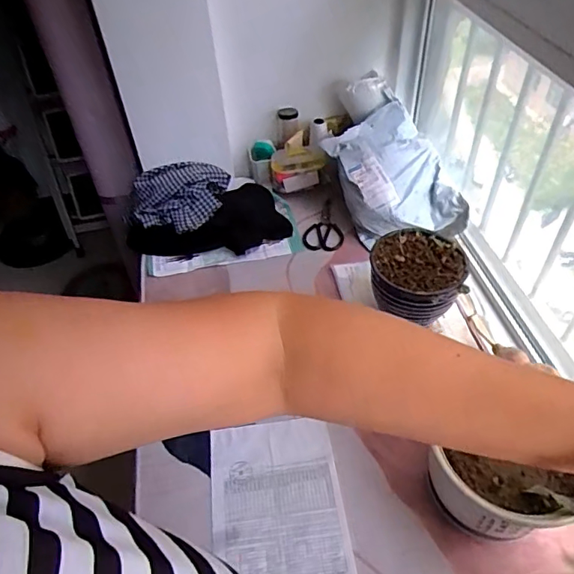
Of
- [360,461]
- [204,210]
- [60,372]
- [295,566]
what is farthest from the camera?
[204,210]

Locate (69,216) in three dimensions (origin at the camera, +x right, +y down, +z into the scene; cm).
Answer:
(-95.3, -30.7, 216.0)

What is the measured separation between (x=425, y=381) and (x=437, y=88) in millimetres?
1181

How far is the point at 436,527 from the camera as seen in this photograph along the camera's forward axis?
2.528ft

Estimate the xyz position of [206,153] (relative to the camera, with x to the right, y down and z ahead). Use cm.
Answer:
(-22.7, -37.4, 138.9)

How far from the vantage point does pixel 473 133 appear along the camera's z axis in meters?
1.199

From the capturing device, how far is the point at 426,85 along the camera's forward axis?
1.285 meters

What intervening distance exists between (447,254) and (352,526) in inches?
20.55

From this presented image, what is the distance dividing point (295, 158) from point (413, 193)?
12.93 inches

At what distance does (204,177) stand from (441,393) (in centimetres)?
109.2

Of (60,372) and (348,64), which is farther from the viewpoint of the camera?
(348,64)

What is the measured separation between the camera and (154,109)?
1.274m

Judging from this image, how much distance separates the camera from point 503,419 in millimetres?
270

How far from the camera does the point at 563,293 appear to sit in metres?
1.055

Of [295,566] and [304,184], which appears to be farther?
[304,184]

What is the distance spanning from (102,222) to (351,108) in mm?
1325

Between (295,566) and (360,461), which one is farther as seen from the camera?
(360,461)

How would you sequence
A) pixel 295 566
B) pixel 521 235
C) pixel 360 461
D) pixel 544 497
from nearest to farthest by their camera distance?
pixel 544 497 < pixel 295 566 < pixel 360 461 < pixel 521 235

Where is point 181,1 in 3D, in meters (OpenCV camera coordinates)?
(-0.192, -0.521, 0.901)

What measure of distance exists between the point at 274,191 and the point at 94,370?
1.145 metres

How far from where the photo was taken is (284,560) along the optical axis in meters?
0.735

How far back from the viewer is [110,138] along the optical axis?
1.422 m

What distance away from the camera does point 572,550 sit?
0.694m
